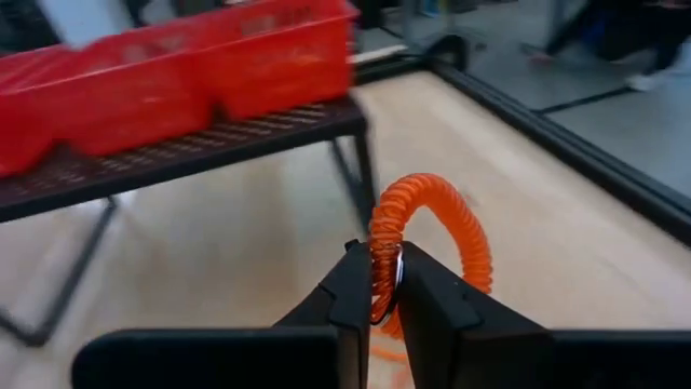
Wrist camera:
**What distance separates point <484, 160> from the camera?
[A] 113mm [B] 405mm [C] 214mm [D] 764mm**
[B]

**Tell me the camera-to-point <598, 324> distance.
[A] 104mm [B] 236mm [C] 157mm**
[B]

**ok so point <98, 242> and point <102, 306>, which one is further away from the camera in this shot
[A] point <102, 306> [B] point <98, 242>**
[B]

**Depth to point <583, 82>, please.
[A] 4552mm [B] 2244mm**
[B]

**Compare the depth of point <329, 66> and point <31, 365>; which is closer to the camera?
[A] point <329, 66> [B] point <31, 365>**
[A]

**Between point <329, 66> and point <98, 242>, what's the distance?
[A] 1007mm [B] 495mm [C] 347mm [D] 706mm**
[C]

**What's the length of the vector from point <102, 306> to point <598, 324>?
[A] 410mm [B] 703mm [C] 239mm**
[A]

